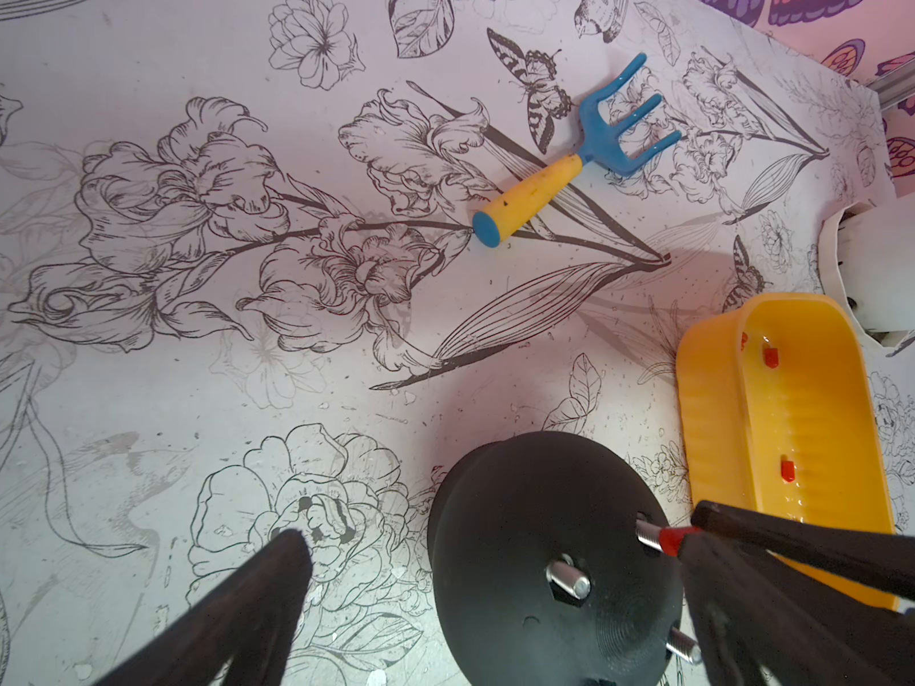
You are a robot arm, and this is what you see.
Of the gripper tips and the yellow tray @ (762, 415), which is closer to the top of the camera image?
the yellow tray @ (762, 415)
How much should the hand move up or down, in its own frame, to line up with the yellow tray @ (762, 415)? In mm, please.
139 millimetres down
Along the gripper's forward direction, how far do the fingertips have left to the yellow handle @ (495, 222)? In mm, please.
about 190 millimetres
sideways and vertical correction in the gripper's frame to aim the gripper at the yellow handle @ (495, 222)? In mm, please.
1 millimetre to the left, 37 millimetres up
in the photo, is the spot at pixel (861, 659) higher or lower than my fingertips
lower
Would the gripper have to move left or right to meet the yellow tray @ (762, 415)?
right
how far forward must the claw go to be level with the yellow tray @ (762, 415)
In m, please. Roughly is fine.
about 0.23 metres
